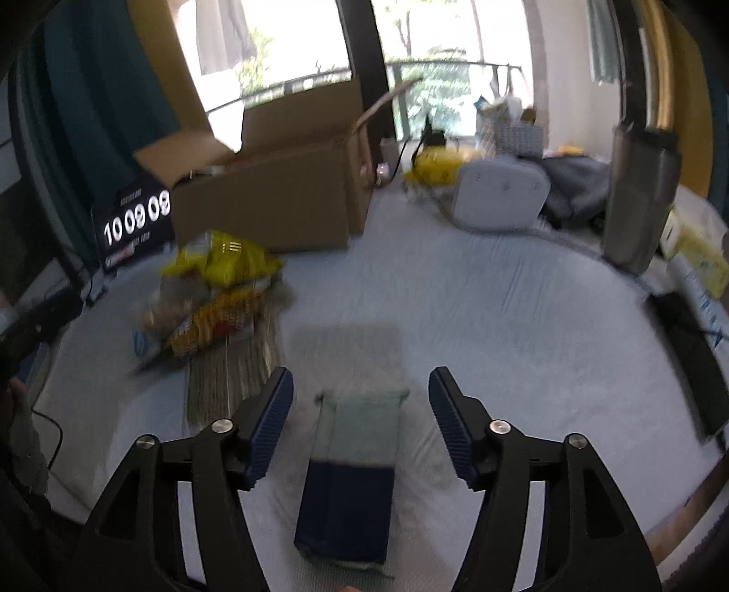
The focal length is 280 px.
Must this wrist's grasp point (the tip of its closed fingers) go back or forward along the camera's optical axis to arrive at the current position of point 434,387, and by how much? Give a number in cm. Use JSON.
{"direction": "back", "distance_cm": 2.0}

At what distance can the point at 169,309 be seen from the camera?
0.238 meters

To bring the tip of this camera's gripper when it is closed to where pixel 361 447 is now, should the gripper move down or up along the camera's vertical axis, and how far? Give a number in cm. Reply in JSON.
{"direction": "down", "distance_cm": 5.1}

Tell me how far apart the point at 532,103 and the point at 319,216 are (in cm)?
216.2

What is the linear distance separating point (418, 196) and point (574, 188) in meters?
0.244

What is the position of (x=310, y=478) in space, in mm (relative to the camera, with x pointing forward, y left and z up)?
(140, 29, -106)

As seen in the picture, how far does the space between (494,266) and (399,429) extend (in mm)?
193

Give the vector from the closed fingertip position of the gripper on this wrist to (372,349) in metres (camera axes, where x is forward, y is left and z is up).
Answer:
(0.097, -0.009, -0.004)

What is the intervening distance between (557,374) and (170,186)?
20.27 inches

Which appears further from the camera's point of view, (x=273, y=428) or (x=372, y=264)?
(x=372, y=264)

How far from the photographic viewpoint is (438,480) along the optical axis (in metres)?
0.138

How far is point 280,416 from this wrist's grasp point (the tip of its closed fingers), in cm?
4.5

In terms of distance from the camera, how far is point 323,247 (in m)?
0.361

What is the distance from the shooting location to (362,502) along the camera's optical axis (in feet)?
0.407

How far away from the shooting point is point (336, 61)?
138.3cm

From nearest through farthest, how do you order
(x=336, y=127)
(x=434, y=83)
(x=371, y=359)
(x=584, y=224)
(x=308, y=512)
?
(x=308, y=512) < (x=371, y=359) < (x=584, y=224) < (x=336, y=127) < (x=434, y=83)

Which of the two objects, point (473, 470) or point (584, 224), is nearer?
point (473, 470)

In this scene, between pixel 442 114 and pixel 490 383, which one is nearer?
pixel 490 383

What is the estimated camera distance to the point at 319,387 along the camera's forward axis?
20.7 centimetres

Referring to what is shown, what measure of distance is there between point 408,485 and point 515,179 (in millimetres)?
283

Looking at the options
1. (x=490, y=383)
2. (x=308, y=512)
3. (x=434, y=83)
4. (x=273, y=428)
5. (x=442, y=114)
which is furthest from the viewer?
(x=442, y=114)

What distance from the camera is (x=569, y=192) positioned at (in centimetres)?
28.5

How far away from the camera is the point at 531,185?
0.234 metres

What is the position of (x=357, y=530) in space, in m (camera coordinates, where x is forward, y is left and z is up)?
(0.111, 0.001, -0.123)

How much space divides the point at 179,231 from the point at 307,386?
312 mm

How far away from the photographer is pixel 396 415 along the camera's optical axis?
16.2cm

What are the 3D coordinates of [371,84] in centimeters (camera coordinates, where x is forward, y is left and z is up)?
(45.3, -2.3, 43.8)
